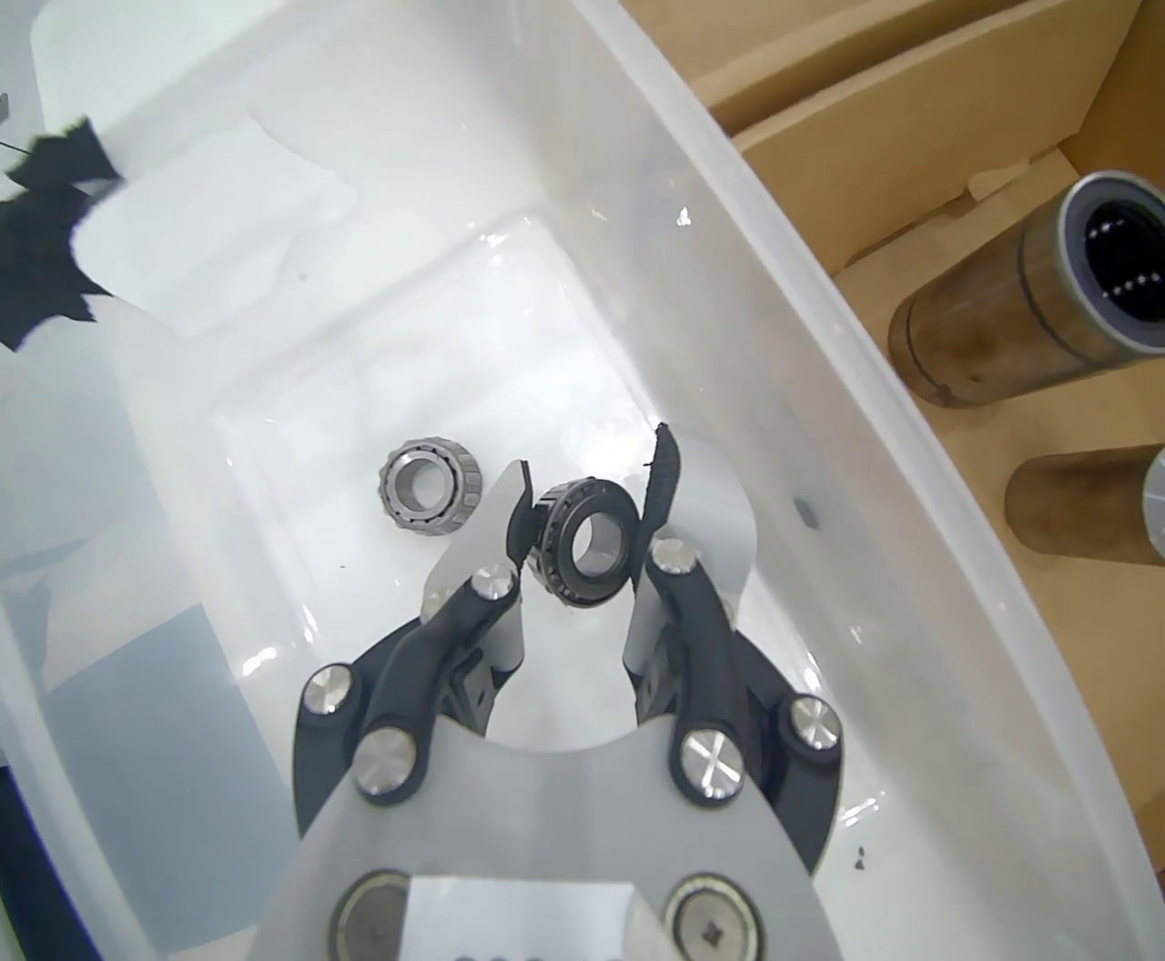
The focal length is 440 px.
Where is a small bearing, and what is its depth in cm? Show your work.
Location: (455, 465)
Edge pixels: (430, 437), (430, 534)
Apparent size = 534 - 437 = 97 px
Actual size ≈ 3.6 cm
Depth = focal length × actual size / apparent size = 440 × 3.6 / 97 = 16.3 cm
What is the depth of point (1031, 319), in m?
0.11
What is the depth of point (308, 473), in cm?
18.1
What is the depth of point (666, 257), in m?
0.11
